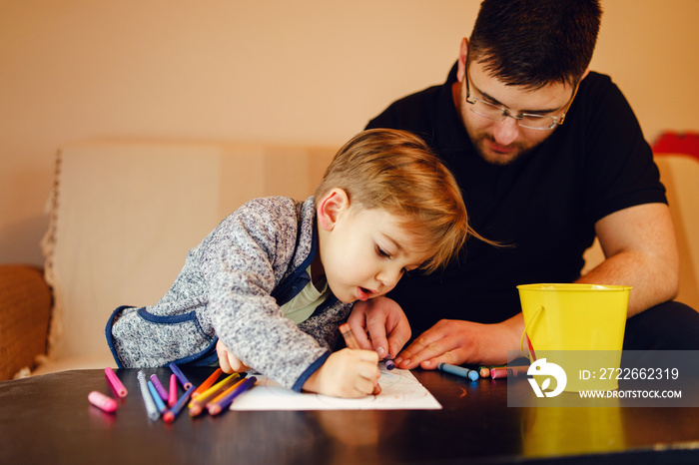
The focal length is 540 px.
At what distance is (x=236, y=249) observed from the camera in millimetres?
794

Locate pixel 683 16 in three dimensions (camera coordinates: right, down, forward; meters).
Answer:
(1.36, -0.88, 2.21)

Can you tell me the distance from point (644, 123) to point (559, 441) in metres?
2.08

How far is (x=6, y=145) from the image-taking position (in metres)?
1.64

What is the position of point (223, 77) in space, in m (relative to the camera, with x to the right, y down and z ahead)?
(-0.41, -0.51, 1.77)

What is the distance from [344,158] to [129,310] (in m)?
0.52

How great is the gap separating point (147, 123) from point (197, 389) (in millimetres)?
1283

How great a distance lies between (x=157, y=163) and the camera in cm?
158

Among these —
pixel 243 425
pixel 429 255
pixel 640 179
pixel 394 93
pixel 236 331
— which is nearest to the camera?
pixel 243 425

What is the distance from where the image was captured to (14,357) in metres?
1.24

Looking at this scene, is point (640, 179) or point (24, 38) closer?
point (640, 179)

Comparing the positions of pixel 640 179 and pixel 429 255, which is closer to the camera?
pixel 429 255

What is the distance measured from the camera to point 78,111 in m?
1.69

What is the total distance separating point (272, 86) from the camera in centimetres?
182

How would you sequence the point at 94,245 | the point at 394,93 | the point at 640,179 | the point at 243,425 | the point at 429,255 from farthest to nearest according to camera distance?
the point at 394,93
the point at 94,245
the point at 640,179
the point at 429,255
the point at 243,425

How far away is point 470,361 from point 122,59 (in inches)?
56.3

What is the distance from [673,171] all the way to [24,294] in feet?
6.89

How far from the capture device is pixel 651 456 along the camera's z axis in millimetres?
478

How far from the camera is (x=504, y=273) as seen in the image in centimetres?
132

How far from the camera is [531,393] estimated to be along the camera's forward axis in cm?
68

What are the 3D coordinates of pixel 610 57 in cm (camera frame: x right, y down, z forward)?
(103, -69, 213)

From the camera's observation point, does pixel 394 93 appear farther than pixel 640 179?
Yes

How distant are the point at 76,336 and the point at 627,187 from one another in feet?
4.74
